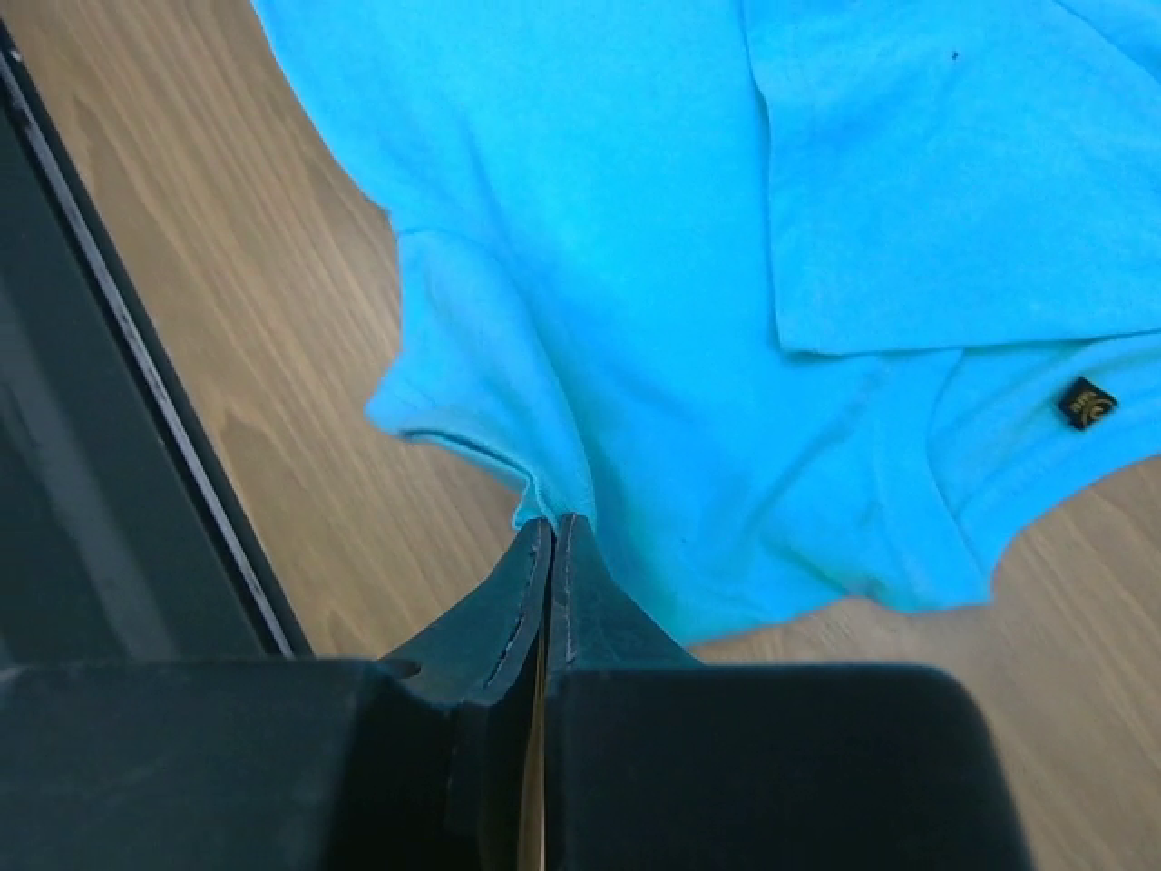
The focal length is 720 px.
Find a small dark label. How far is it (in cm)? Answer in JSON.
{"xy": [1085, 403], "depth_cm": 25.9}
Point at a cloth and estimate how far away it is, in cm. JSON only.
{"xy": [563, 155], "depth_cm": 30.6}
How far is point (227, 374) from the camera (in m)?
0.338
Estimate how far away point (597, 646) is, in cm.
8.1
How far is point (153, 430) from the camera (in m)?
0.344
